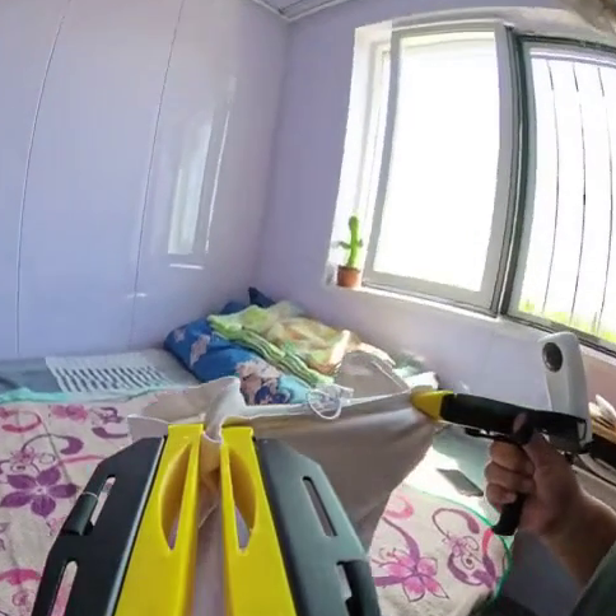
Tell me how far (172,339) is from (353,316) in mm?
1188

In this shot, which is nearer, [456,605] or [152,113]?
[456,605]

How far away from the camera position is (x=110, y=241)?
80.62 inches

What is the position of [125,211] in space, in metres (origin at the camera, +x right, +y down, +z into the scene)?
(-1.097, -0.673, 2.102)

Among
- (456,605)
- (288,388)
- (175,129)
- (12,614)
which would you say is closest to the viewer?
(12,614)

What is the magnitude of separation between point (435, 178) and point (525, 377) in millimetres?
1235

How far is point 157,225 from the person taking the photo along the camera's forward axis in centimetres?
228.3

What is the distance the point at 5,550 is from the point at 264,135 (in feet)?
10.057

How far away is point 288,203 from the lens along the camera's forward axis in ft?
9.262

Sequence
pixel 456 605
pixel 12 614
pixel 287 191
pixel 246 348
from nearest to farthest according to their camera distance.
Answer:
pixel 12 614 < pixel 456 605 < pixel 246 348 < pixel 287 191

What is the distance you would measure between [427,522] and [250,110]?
2.908 meters

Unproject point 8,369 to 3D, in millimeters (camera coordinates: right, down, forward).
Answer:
(-1484, 209, 1367)

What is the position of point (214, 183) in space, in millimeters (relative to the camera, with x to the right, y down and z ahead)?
(-628, -931, 2573)

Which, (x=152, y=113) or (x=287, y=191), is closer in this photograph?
(x=152, y=113)

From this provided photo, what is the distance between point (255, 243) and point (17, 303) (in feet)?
5.973

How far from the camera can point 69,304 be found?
1882 millimetres

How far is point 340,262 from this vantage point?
2.601 m

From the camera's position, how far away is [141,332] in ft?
7.454

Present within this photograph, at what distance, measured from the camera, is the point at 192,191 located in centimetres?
245.0

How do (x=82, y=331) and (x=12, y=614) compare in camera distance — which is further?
(x=82, y=331)

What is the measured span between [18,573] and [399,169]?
2652 mm

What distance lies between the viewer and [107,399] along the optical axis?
4.384 feet

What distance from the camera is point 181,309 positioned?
2.500m
